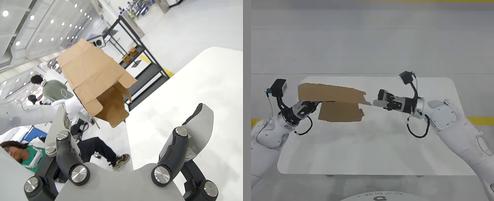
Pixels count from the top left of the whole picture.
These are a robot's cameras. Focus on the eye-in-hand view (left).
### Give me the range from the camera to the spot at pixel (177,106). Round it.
That's 19 inches.

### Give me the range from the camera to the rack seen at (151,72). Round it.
That's 58 inches.

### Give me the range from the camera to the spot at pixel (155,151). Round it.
That's 17 inches.

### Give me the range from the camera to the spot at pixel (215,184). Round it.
That's 10 inches.

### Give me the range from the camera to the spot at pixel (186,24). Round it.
That's 96 inches.

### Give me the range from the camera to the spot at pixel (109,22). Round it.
That's 203 inches.

